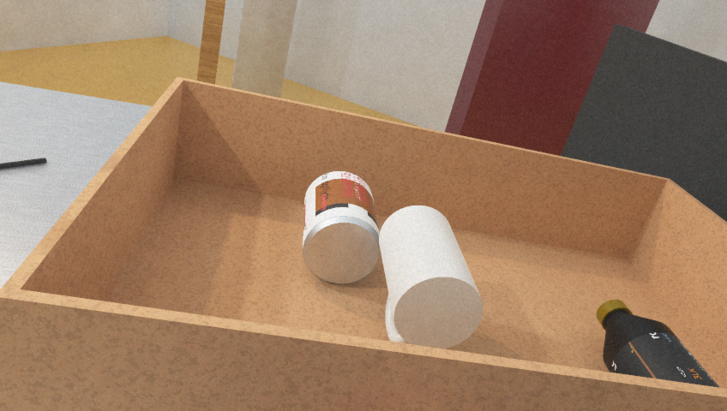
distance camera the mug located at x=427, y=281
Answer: The camera is 41.2 cm from the mug located at x=427, y=281.
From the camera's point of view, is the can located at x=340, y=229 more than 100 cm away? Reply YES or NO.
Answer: NO
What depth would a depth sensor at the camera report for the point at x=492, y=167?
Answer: About 69.2 cm from the camera.
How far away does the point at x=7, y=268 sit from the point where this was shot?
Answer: About 46.9 cm from the camera.
